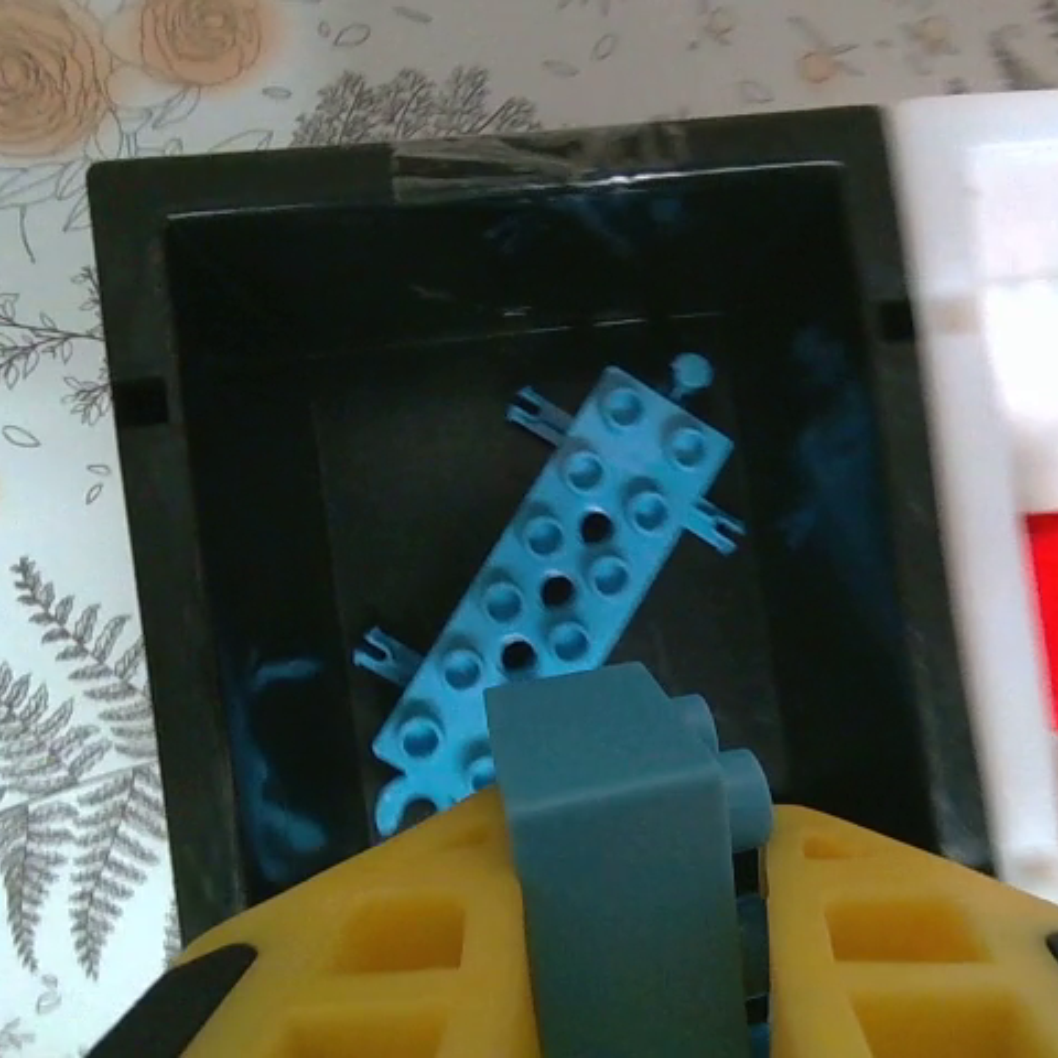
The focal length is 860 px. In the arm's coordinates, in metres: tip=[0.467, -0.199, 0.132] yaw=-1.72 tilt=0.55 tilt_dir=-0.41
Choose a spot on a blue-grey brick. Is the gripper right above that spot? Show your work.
Blue-grey brick: pixel (618, 838)
Spot straight below the gripper: (652, 844)
Error right in the picture: about -0.007 m
Error up in the picture: about 0.008 m
Picture right, in the arm's axes = (cos(yaw), sin(yaw)) = (cos(-1.72), sin(-1.72)) = (-0.149, -0.989)
Picture up, in the arm's axes = (-sin(yaw), cos(yaw)) = (0.989, -0.149)
Move = error right * picture right + error up * picture up = -0.007 * (-0.149, -0.989) + 0.008 * (0.989, -0.149) = (0.009, 0.006) m
New position = tip + move = (0.467, -0.199) + (0.009, 0.006) = (0.476, -0.193) m
Length of the move = sqrt(0.009^2 + 0.006^2) = 0.011 m
Lined up (within 0.02 m)? 0.011 < 0.02, so yes
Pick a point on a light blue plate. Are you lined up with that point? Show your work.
Light blue plate: pixel (563, 596)
Spot straight below the gripper: (652, 844)
Error right in the picture: about -0.004 m
Error up in the picture: about 0.028 m
Picture right, in the arm's axes = (cos(yaw), sin(yaw)) = (cos(-1.72), sin(-1.72)) = (-0.149, -0.989)
Picture up, in the arm's axes = (-sin(yaw), cos(yaw)) = (0.989, -0.149)
Move = error right * picture right + error up * picture up = -0.004 * (-0.149, -0.989) + 0.028 * (0.989, -0.149) = (0.028, 0.000) m
New position = tip + move = (0.467, -0.199) + (0.028, 0.000) = (0.495, -0.199) m
Length of the move = sqrt(0.028^2 + 0.000^2) = 0.028 m
Lined up (within 0.02 m)? 0.028 >= 0.02, so no
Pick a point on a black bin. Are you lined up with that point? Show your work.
Black bin: pixel (144, 552)
Spot straight below the gripper: (652, 844)
Error right in the picture: about -0.066 m
Error up in the picture: about 0.034 m
Picture right, in the arm's axes = (cos(yaw), sin(yaw)) = (cos(-1.72), sin(-1.72)) = (-0.149, -0.989)
Picture up, in the arm's axes = (-sin(yaw), cos(yaw)) = (0.989, -0.149)
Move = error right * picture right + error up * picture up = -0.066 * (-0.149, -0.989) + 0.034 * (0.989, -0.149) = (0.043, 0.060) m
New position = tip + move = (0.467, -0.199) + (0.043, 0.060) = (0.510, -0.139) m
Length of the move = sqrt(0.043^2 + 0.060^2) = 0.074 m
Lined up (within 0.02 m)? 0.074 >= 0.02, so no
